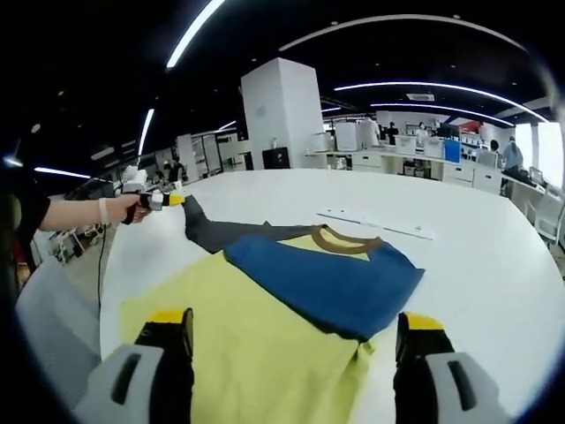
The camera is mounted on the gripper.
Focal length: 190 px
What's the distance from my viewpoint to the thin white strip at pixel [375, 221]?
15.8 in

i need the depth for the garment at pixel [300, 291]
9.3 in

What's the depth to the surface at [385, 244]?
11.8 in

